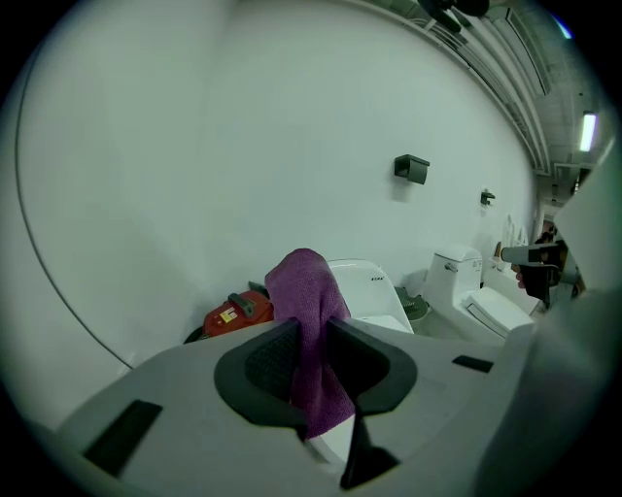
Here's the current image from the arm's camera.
(1) Point to the purple cloth.
Solution: 308,320
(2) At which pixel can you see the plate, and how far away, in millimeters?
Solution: no plate in view
